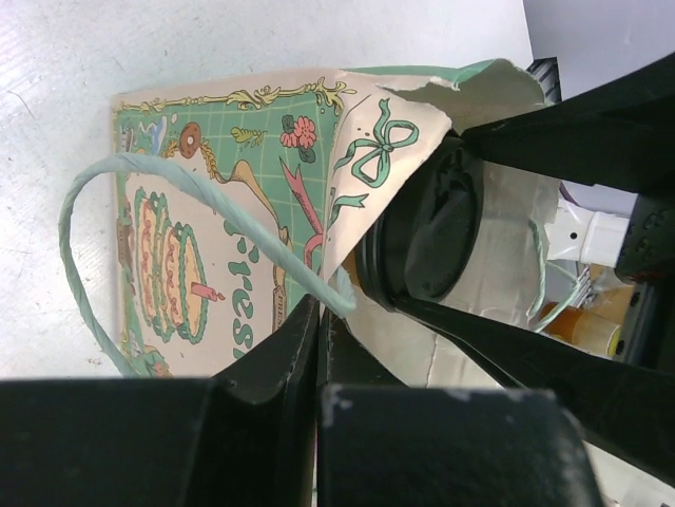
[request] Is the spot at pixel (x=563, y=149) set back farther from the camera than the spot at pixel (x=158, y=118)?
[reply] No
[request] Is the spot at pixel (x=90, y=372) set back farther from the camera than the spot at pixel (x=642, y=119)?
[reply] Yes
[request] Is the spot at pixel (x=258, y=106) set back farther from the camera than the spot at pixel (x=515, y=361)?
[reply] Yes
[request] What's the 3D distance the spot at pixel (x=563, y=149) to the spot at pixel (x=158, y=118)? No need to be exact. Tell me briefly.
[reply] approx 0.21 metres
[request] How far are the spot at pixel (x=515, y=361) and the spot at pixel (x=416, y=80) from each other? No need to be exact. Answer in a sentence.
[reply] It's about 0.09 metres.
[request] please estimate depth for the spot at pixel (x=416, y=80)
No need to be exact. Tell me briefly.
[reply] Roughly 0.13 metres.
